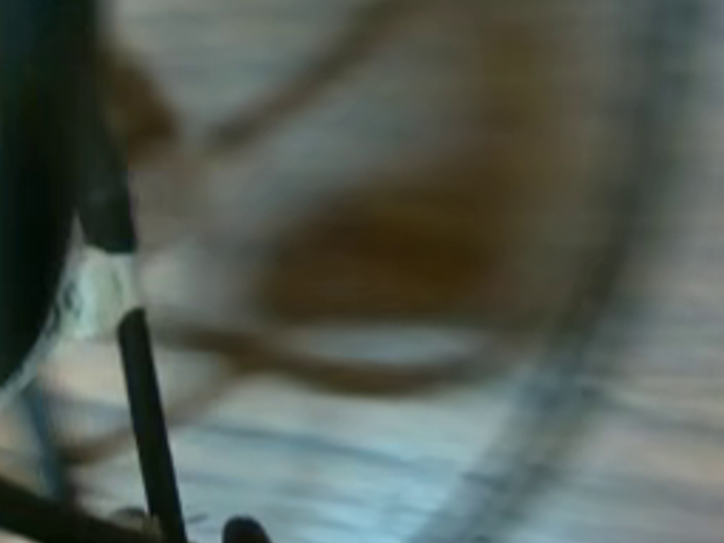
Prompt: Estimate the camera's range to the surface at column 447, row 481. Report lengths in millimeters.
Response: 125 mm, roughly.

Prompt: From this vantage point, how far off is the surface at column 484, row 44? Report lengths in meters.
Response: Roughly 0.109 m.

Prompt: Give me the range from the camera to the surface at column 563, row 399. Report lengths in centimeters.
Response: I'd say 12.0 cm.

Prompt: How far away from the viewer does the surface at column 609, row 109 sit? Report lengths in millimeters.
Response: About 110 mm.

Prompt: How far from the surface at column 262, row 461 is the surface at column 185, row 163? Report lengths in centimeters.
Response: I'd say 4.2 cm.

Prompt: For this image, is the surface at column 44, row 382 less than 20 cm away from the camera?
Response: Yes.

